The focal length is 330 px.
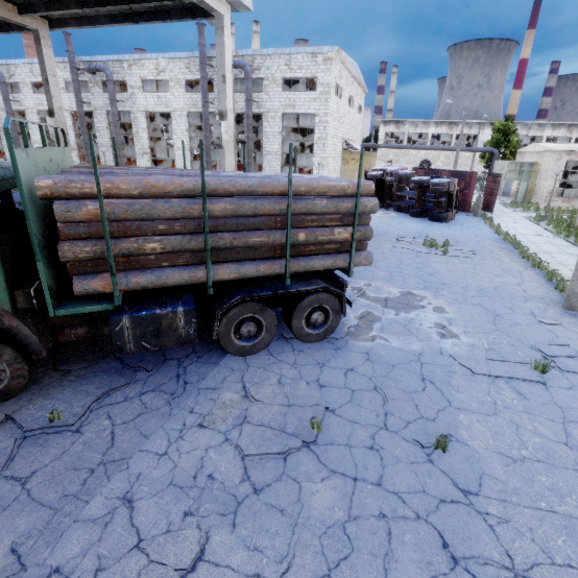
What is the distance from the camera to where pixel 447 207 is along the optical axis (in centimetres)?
2164

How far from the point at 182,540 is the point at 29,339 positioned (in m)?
3.85

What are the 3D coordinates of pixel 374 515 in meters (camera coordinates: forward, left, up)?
(4.17, -1.05, -2.76)

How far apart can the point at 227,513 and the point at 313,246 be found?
14.9 feet

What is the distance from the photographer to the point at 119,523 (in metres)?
4.04

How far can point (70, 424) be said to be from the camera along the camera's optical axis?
208 inches

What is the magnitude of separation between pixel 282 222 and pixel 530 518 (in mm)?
5564

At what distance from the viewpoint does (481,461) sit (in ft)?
16.1

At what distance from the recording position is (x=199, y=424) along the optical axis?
540 centimetres

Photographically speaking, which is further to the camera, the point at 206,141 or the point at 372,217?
the point at 206,141

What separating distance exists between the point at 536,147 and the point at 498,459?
124ft

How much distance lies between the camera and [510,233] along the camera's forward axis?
19.4 meters

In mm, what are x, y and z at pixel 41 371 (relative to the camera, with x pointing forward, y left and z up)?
(6599, 4699, -1555)

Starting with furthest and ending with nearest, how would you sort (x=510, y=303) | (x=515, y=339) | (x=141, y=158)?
(x=141, y=158)
(x=510, y=303)
(x=515, y=339)

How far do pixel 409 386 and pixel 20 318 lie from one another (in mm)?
6724

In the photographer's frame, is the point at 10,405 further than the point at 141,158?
No

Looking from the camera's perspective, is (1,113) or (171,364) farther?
(1,113)

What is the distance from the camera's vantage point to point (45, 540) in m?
3.91

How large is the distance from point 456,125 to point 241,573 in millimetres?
68403

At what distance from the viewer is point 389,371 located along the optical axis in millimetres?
6806

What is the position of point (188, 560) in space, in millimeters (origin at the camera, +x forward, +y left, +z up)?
(3689, 1053, -2853)

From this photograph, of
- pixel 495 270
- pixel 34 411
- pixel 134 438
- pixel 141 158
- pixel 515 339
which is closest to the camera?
pixel 134 438

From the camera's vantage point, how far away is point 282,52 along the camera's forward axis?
2483cm
